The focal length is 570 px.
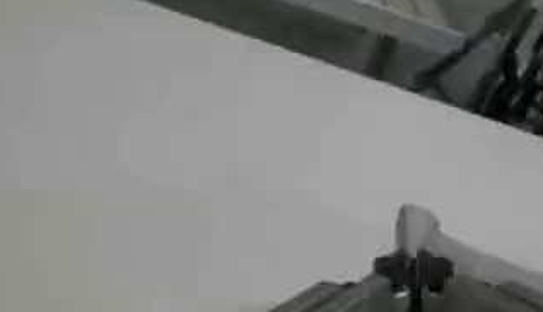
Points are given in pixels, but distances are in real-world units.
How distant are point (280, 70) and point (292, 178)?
122 mm

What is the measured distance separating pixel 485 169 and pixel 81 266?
299 mm

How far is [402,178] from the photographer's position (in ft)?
1.24

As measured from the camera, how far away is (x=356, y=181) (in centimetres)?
36.0

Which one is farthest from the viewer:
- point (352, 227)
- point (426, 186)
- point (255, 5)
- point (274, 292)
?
point (255, 5)

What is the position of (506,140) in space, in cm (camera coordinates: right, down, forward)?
(20.6, -1.3, 46.9)

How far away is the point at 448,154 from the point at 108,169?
0.807ft

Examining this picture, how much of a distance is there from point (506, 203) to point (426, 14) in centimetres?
54.0

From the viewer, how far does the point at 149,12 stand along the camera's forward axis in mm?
440

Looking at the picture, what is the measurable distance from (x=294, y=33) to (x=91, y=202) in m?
0.90

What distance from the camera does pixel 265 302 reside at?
27.0cm

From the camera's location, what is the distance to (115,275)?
25.9 centimetres

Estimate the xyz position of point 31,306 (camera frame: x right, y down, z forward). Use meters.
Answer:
(-0.090, 0.057, 0.239)

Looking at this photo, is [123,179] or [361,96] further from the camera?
[361,96]

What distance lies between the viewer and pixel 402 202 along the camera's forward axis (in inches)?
14.12

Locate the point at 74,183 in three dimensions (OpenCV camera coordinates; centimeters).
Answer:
(-9.2, 1.3, 29.2)

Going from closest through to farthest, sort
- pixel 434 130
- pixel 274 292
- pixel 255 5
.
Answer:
pixel 274 292 < pixel 434 130 < pixel 255 5

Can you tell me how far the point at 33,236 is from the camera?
0.864ft

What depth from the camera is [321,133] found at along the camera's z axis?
1.282ft

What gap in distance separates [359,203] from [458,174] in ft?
0.35

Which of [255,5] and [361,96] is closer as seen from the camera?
[361,96]

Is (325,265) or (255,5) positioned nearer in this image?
(325,265)

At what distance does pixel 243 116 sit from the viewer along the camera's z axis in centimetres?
37.7
